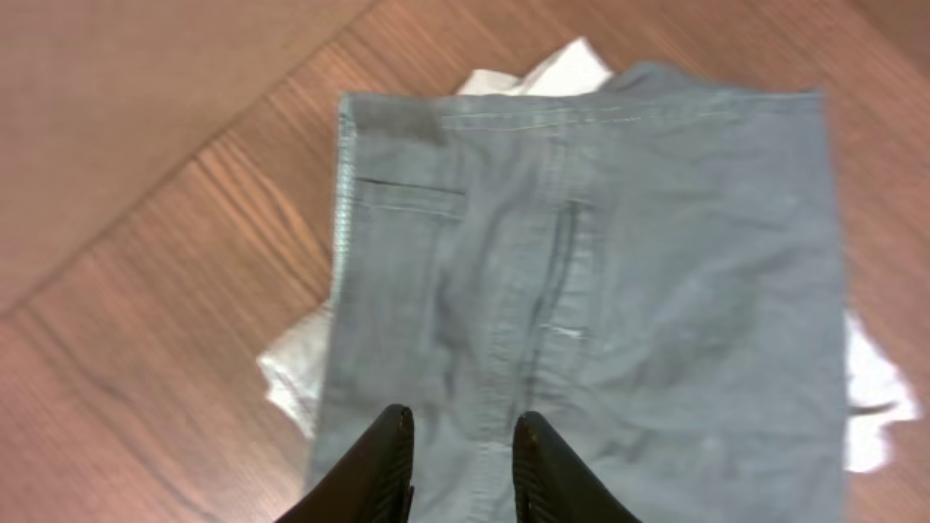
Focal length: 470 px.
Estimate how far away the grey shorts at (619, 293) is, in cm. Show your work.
Actual size: about 32.0 cm
Edge pixels: (334, 293), (843, 293)
Size in pixels = 843 - 334 = 509 px
Depth = focal length * actual size / size in pixels = 470 * 32.0 / 509 = 29.5 cm
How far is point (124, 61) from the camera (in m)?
0.323
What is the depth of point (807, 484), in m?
0.288
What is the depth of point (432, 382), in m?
0.273
